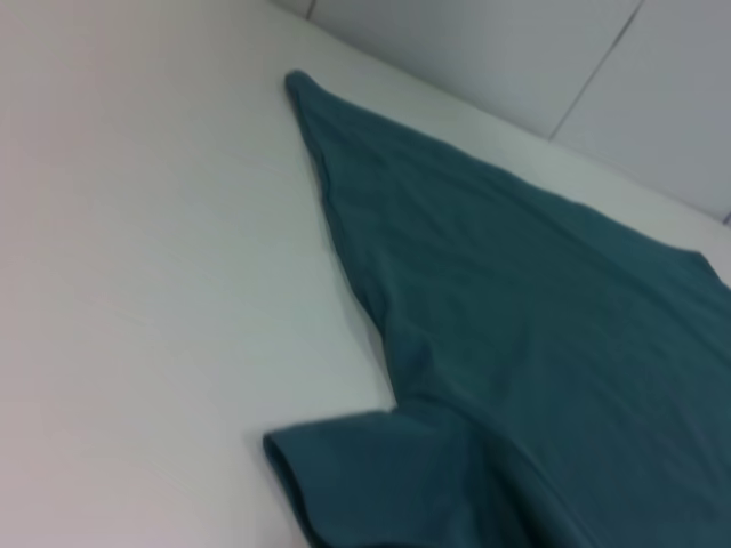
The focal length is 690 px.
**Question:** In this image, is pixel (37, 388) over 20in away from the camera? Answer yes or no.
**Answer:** no

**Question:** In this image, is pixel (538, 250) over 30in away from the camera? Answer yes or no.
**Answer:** no

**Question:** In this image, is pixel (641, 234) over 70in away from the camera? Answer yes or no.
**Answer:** no

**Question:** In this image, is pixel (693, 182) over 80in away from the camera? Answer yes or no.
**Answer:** no

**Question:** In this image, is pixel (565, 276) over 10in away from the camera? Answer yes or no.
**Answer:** yes

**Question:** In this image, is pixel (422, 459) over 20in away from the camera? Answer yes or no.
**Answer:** no

